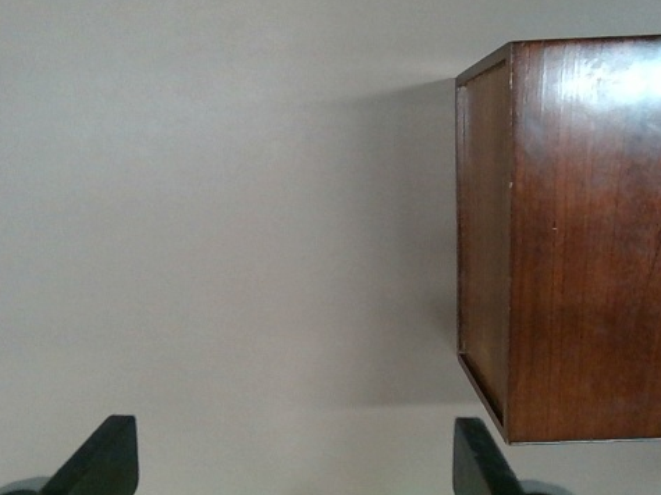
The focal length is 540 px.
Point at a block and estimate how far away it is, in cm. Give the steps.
Pixel: (612, 153)
Edges: (612, 37), (615, 438)
Size in the image = √((615 - 612)² + (438 - 37)²) = 401 px
Physical size ≈ 33.9 cm
Distance = focal length · physical size / size in the image = 540 · 33.9 / 401 = 45.7 cm
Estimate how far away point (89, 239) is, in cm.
67.3
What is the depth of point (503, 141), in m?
0.456
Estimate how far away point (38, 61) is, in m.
0.640
